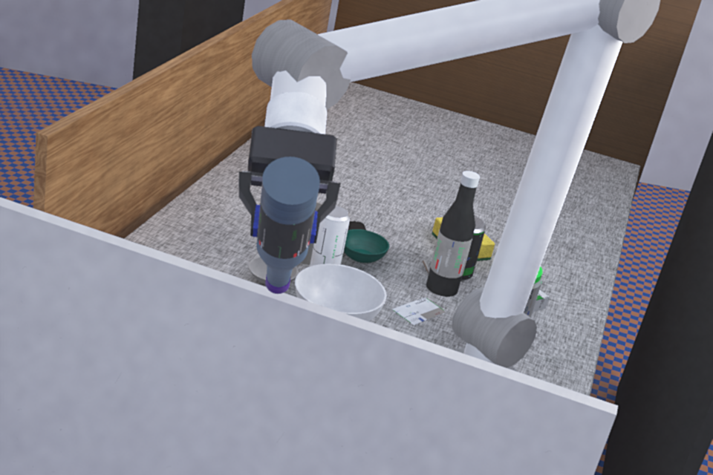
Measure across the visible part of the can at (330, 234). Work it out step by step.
Real size ≈ 10.2 cm
Endpoints: (325, 263), (336, 206)
Size in pixels = √((336 − 325)² + (263 − 206)²) = 58 px
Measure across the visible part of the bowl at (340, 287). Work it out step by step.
Real size ≈ 15.1 cm
Endpoints: (299, 273), (384, 302)
Size in pixels = √((384 − 299)² + (302 − 273)²) = 90 px
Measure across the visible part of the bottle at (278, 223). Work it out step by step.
Real size ≈ 5.7 cm
Endpoints: (259, 222), (311, 227)
Size in pixels = √((311 − 259)² + (227 − 222)²) = 52 px
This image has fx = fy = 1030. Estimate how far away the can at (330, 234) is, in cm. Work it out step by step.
Depth = focal length × real size ÷ size in pixels = 1030 × 10.2 ÷ 58 = 181.1 cm
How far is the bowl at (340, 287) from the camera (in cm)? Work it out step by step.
Depth = focal length × real size ÷ size in pixels = 1030 × 15.1 ÷ 90 = 172.8 cm
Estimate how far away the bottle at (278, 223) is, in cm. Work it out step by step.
Depth = focal length × real size ÷ size in pixels = 1030 × 5.7 ÷ 52 = 112.9 cm
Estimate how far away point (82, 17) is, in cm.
402.2
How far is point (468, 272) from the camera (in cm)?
191.2
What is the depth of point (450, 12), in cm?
131.1
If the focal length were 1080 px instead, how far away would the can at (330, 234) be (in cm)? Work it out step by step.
Depth = focal length × real size ÷ size in pixels = 1080 × 10.2 ÷ 58 = 189.9 cm
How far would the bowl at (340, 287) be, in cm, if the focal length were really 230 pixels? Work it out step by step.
Depth = focal length × real size ÷ size in pixels = 230 × 15.1 ÷ 90 = 38.6 cm
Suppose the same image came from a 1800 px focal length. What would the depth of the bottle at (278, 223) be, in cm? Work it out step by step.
Depth = focal length × real size ÷ size in pixels = 1800 × 5.7 ÷ 52 = 197.3 cm
